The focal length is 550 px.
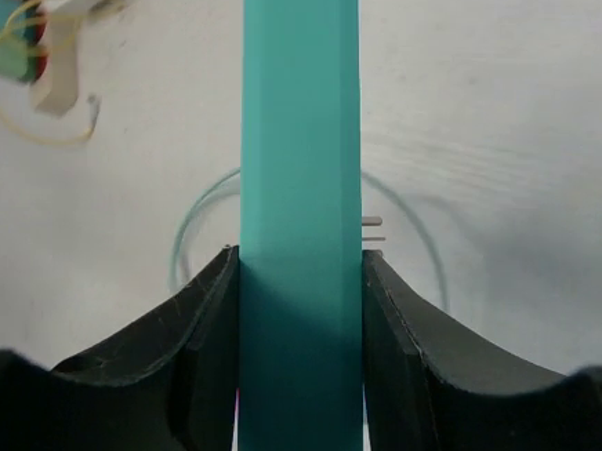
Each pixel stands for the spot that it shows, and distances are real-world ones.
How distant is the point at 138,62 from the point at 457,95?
0.32 metres

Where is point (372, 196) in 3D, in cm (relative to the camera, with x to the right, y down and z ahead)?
(4.1, -1.7, 31.6)

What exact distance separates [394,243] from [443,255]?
3.0cm

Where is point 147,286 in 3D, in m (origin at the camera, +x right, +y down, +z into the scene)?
(-0.125, 0.049, 0.446)

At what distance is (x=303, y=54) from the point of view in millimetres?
133

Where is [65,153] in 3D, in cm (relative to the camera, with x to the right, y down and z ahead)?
(-24.3, -7.4, 55.7)

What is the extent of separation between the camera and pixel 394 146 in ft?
1.01

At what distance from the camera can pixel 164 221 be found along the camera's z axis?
1.441ft

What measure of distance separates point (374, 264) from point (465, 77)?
0.19 m

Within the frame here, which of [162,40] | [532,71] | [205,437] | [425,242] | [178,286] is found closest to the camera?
[205,437]

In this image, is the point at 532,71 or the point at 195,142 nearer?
the point at 532,71

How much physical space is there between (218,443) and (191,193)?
0.33 m

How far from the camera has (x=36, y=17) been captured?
0.56m

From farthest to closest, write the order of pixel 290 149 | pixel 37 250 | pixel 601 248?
pixel 37 250
pixel 601 248
pixel 290 149

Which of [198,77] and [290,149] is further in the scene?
[198,77]

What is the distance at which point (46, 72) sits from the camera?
1.783 feet

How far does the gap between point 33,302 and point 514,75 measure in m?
0.51

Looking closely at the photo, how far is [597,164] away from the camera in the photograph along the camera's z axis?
0.24 m

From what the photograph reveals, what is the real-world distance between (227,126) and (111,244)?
0.17 meters

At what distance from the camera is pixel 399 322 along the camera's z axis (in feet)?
0.31

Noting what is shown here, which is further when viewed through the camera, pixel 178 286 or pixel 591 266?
pixel 178 286

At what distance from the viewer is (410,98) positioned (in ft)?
1.00

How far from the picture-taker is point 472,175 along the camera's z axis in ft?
0.91
